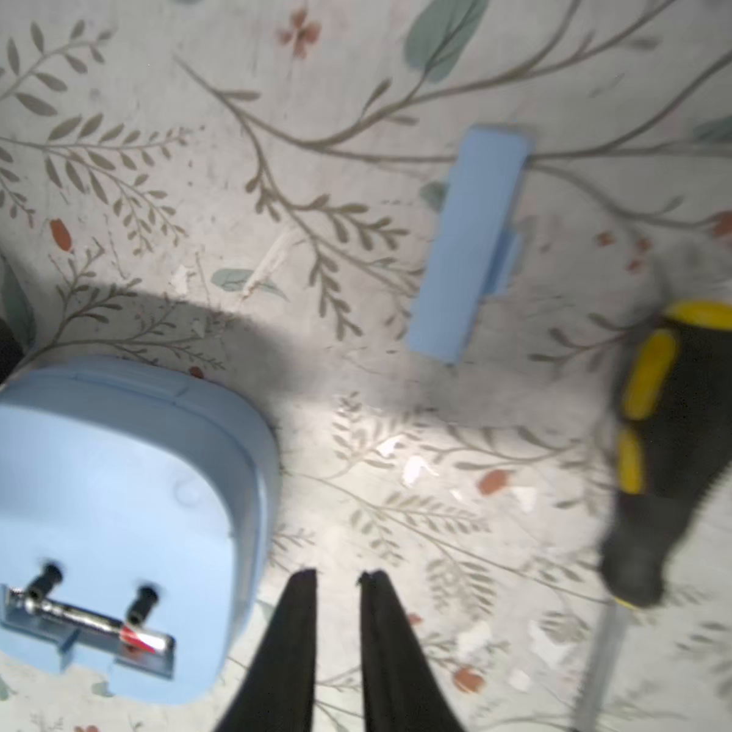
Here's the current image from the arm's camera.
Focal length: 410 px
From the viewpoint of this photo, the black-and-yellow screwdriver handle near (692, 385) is 9.9cm away.
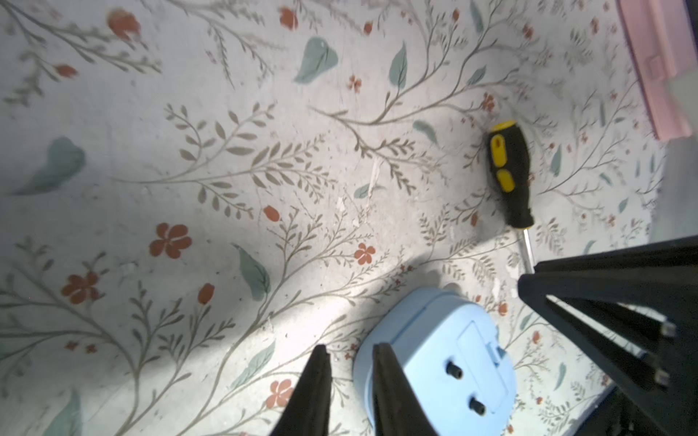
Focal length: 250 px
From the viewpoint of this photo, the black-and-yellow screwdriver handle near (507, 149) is 18.2cm away.
